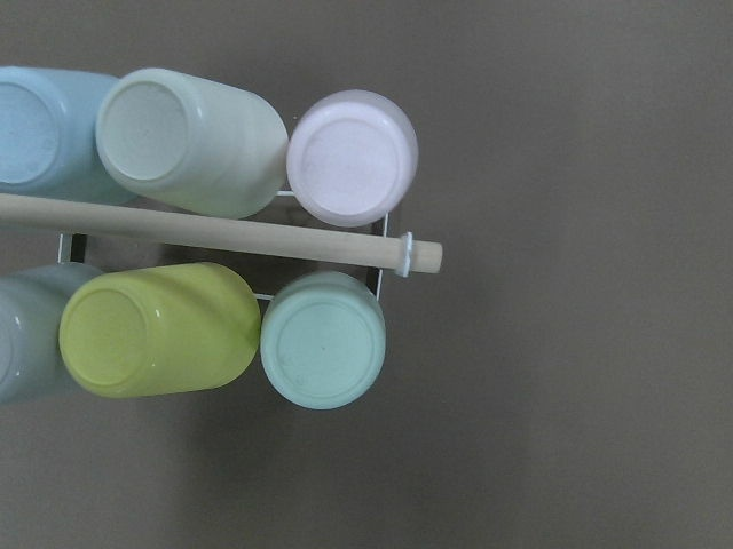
### How far does the camera sit from the surface at column 158, row 76?
9.1in.

### distance from camera to the surface at column 586, row 476?
16.5in.

### What's the camera's distance to the surface at column 581, row 310?
16.4in.

### what is distance of the surface at column 152, row 411 to the camera
15.6in.

### Quick one: depth of the surface at column 502, row 137?
16.1in.

